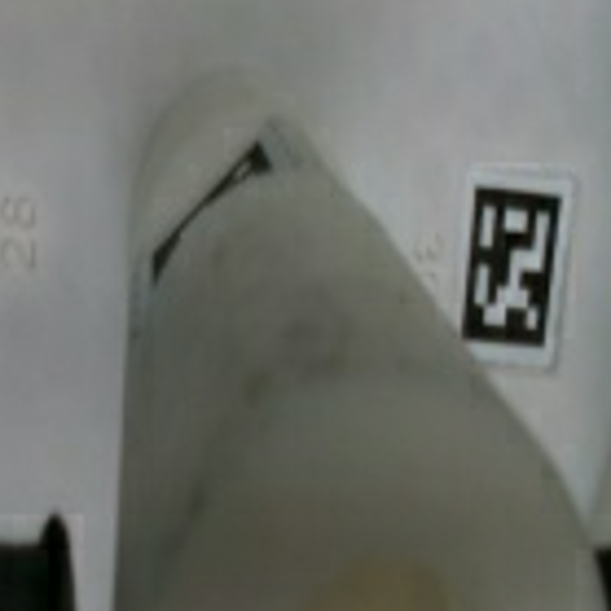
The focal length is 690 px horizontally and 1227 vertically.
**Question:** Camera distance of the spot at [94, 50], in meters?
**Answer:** 0.132 m

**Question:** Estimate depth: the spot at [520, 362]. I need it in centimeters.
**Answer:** 16.5 cm

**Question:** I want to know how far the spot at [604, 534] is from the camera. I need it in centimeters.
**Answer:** 17.1 cm

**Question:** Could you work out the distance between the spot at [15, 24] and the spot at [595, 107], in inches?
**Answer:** 4.9 in

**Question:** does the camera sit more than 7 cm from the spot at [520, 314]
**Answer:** yep

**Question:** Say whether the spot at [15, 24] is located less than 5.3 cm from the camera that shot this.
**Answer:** nope

